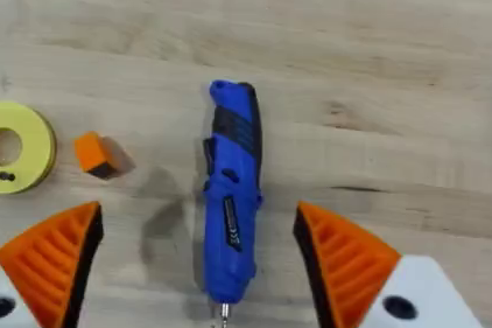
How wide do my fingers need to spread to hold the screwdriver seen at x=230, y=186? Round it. ~5 cm
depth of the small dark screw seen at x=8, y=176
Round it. ~40 cm
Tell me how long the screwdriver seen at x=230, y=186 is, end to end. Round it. ~20 cm
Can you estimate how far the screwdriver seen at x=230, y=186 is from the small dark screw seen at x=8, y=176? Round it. ~21 cm
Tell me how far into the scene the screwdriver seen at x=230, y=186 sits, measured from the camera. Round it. ~38 cm
